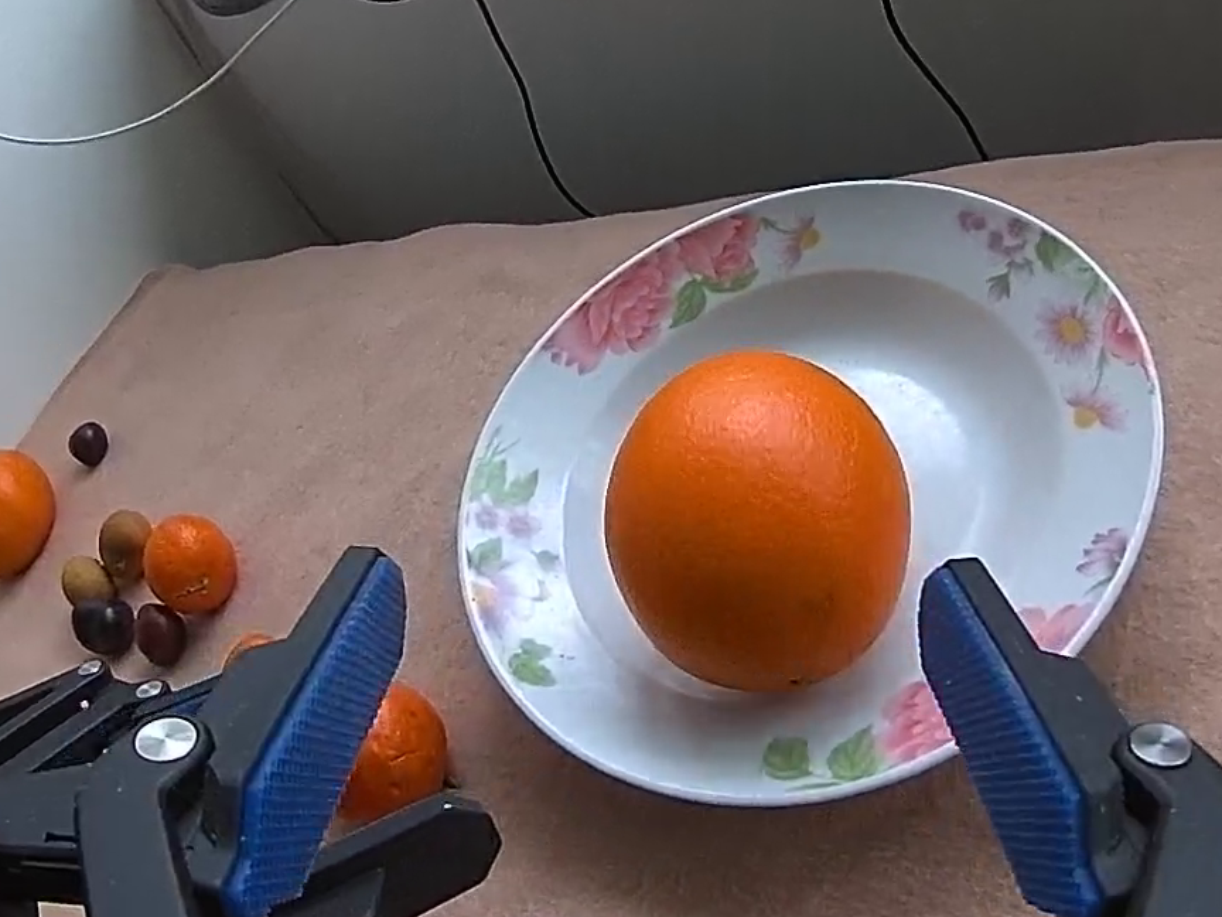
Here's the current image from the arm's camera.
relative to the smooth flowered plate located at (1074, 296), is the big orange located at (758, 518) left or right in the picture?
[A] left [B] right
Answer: A
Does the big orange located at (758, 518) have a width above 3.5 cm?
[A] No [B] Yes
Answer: B
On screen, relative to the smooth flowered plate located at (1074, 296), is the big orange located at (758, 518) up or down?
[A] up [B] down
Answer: B
